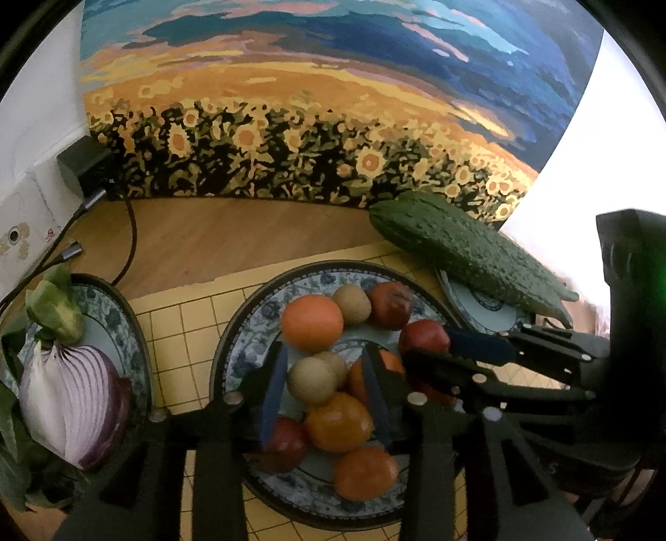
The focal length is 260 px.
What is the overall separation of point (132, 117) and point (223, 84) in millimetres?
88

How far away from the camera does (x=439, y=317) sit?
0.577ft

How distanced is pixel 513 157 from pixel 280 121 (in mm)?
241

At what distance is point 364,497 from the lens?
3.63 inches

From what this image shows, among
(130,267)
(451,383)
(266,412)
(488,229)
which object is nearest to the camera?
(266,412)

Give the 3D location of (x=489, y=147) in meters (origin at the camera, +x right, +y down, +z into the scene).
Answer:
(0.168, -0.136, 0.187)

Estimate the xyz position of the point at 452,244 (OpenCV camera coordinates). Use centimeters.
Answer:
(9.8, -2.9, 17.3)

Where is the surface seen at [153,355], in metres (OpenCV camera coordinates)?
(-0.108, 0.046, 0.133)

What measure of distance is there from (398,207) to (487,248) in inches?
3.33

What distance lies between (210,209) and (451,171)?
0.24 m

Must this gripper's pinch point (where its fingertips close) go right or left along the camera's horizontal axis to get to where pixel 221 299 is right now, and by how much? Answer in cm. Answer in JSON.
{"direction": "left", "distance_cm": 6.9}

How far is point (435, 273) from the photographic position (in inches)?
8.75

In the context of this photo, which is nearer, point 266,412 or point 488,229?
point 266,412

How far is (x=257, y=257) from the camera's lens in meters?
0.20

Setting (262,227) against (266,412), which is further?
(262,227)

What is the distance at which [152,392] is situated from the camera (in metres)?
0.11

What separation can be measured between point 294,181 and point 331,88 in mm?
94

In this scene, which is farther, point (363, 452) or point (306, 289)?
point (306, 289)

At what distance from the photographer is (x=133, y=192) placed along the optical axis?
0.20 metres

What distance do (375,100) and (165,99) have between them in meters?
0.17

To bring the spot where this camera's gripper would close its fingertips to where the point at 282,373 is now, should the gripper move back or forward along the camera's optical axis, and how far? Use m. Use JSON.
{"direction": "back", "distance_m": 0.024}

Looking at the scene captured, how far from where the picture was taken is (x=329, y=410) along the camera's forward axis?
11.1 cm

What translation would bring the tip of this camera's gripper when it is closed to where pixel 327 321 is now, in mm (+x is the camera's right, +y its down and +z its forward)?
(3, -15, 6)

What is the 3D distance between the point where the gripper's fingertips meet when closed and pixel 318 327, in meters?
0.01

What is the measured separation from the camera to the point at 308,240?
0.713 feet

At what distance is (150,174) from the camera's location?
188 millimetres

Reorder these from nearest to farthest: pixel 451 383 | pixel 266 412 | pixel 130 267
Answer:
pixel 266 412
pixel 451 383
pixel 130 267
